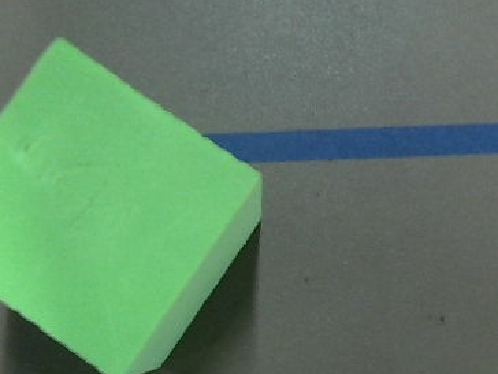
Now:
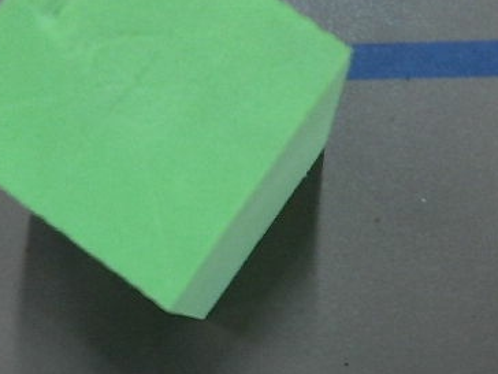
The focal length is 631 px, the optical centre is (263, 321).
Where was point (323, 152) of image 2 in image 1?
[258, 226]
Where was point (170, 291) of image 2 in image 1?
[119, 367]
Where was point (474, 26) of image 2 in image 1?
[385, 114]
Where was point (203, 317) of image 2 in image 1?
[159, 366]
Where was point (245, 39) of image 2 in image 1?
[176, 167]
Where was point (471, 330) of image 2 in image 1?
[386, 372]
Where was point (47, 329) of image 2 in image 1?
out of view
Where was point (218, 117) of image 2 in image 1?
[155, 230]
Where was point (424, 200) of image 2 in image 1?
[345, 263]
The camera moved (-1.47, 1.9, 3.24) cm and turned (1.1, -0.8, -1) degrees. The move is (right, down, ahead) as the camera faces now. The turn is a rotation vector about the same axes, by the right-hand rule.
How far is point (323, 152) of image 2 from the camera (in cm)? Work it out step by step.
In image 1: (258, 226)
Lens distortion: small
Corrected for the turn = (258, 226) rotated by (-1.1, 0.8, 1) degrees = (268, 238)
Parallax in y = 238 − 152 = 86 px
Pixels from centre = 238 − 321 = -83 px
Depth = (focal length × move down − pixels from centre × move ahead) / parallax = (631 × 1.9 − (-83) × 3.24) / 86 = (1198.9 − (-268.92)) / 86 = 1467.82 / 86 = 17.1 cm
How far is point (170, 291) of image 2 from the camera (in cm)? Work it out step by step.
In image 1: (119, 367)
Lens distortion: small
Corrected for the turn = (119, 367) rotated by (-1.1, 0.8, 1) degrees = (127, 377)
Parallax in y = 377 − 291 = 86 px
Pixels from centre = 377 − 321 = 56 px
Depth = (focal length × move down − pixels from centre × move ahead) / parallax = (631 × 1.9 − 56 × 3.24) / 86 = (1198.9 − 181.44) / 86 = 1017.46 / 86 = 11.8 cm
